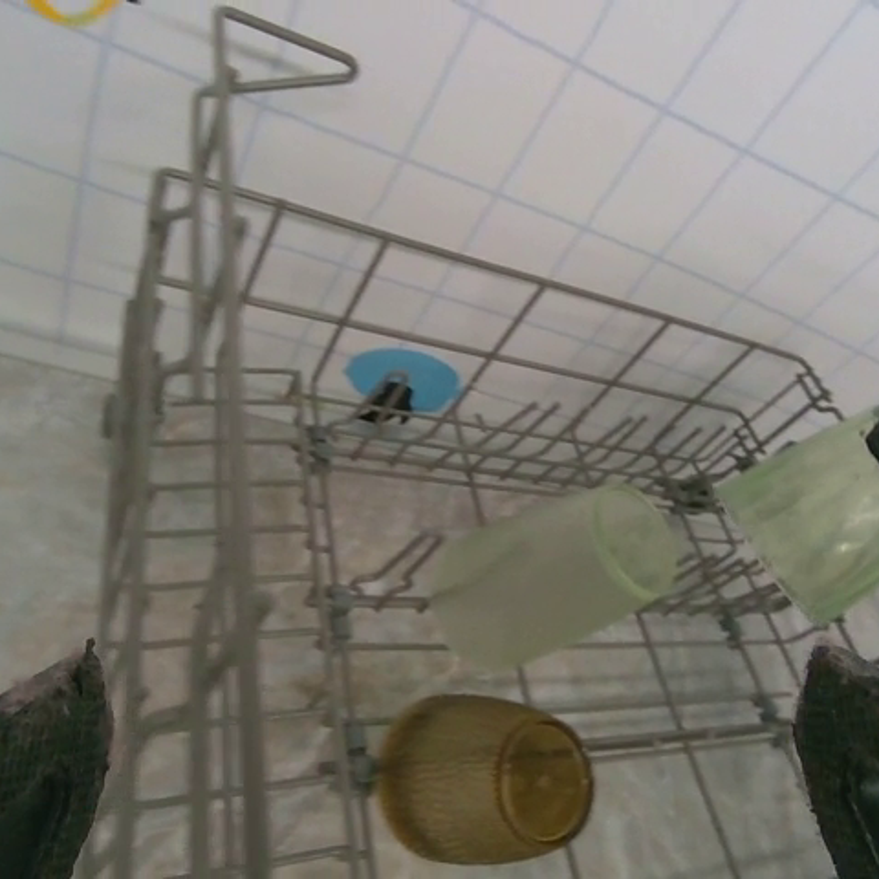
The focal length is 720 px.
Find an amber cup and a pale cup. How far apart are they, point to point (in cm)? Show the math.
Amber cup: at (488, 779), depth ≈ 27.5 cm
Pale cup: at (550, 570), depth ≈ 33.5 cm
Offset in the image plane ≈ 7.7 cm
Depth offset = 33.5 - 27.5 = 6.0 cm
Distance = √(offset in the image plane² + depth offset²) = √(7.7² + 6.0²) = 9.8 cm
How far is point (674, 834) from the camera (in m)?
0.43
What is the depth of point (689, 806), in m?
0.45
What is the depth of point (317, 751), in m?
0.37
